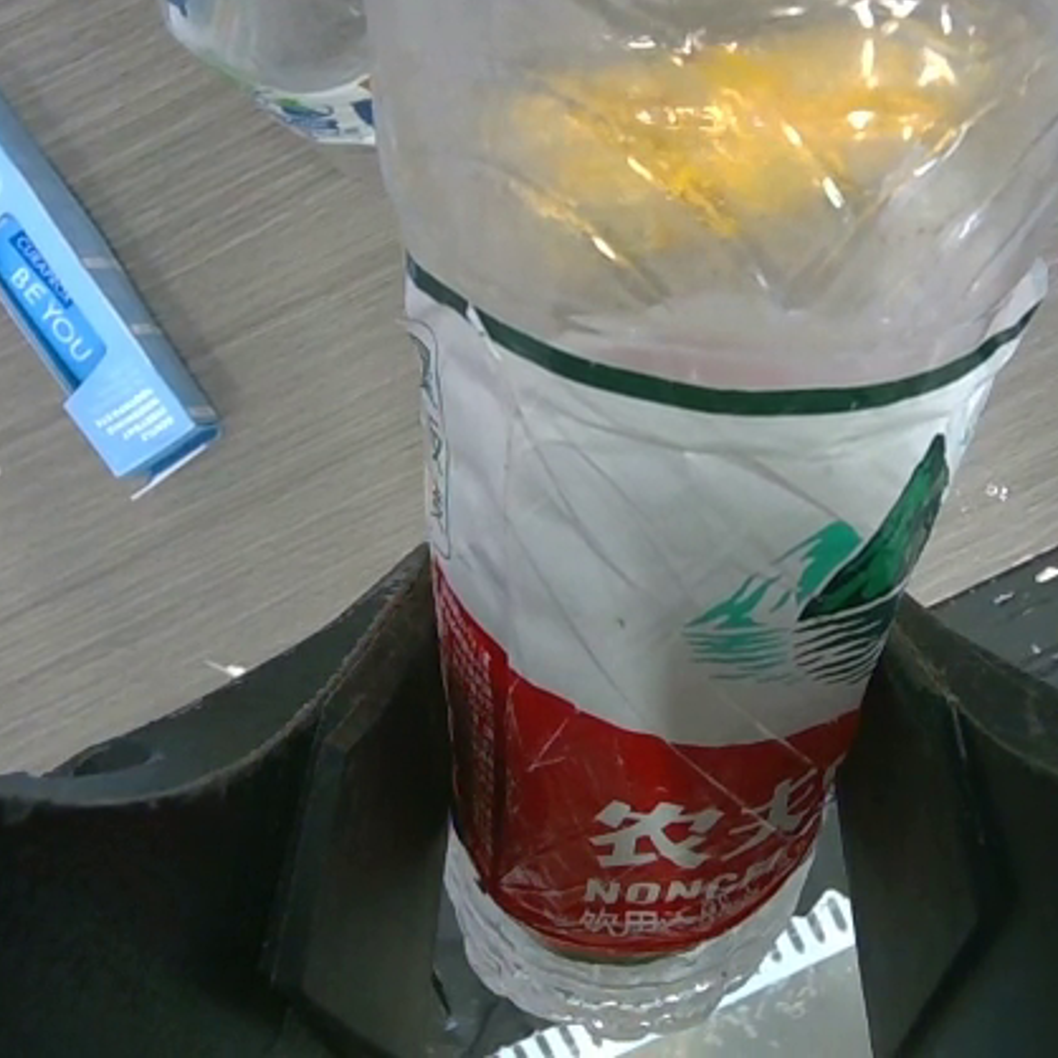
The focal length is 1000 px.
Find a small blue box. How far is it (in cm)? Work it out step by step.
Pixel: (11, 221)
Endpoints: (3, 302), (98, 234)
Size in pixels = sqrt((98 - 3)^2 + (302 - 234)^2) = 117 px
Real size ≈ 4.5 cm
Distance from the camera = focal length * real size / size in pixels = 1000 * 4.5 / 117 = 38.5 cm
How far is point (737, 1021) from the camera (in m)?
0.444
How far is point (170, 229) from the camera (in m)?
0.400
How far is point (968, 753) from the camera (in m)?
0.079
